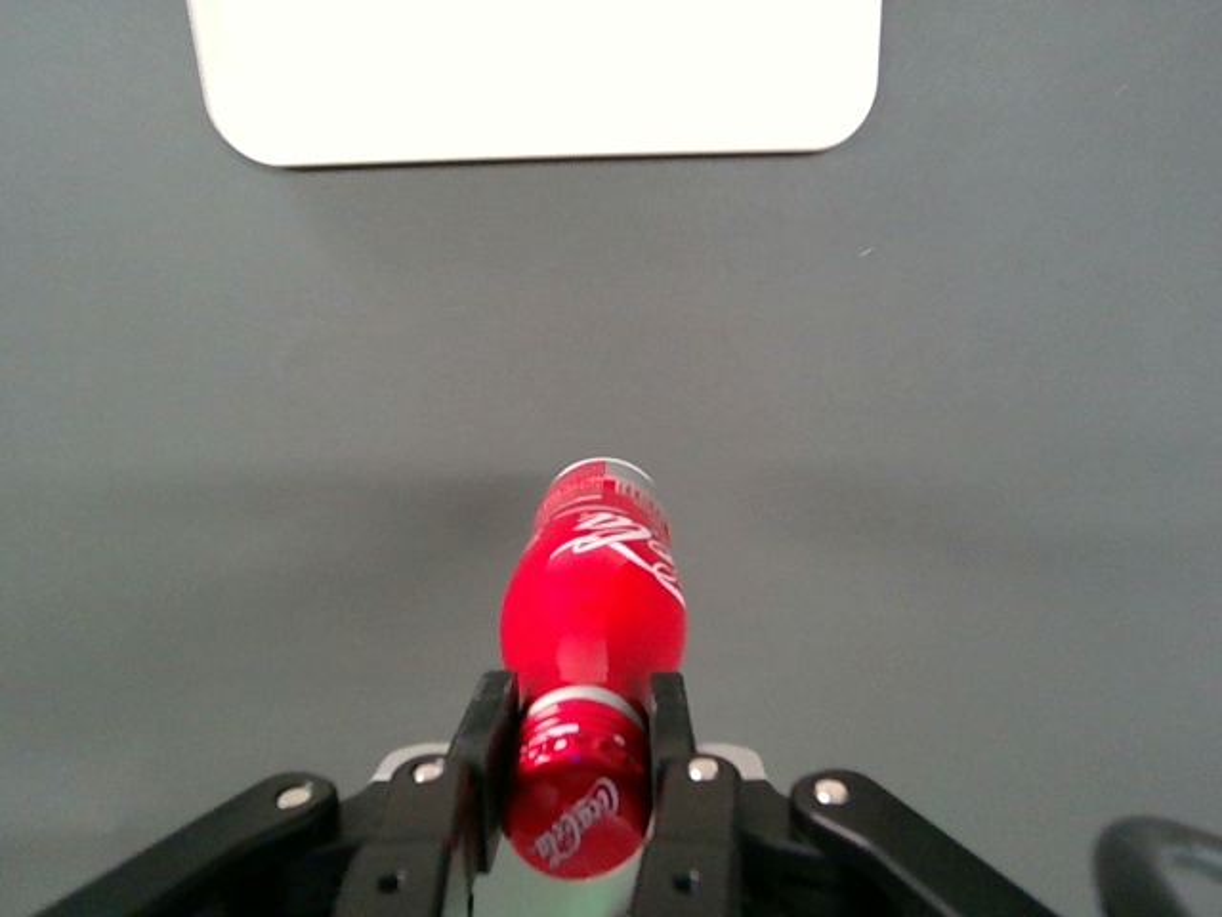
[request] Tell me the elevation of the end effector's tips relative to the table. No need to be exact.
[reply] 12 inches
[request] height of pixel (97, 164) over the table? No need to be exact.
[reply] 0 inches
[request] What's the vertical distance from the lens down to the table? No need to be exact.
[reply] 18 inches
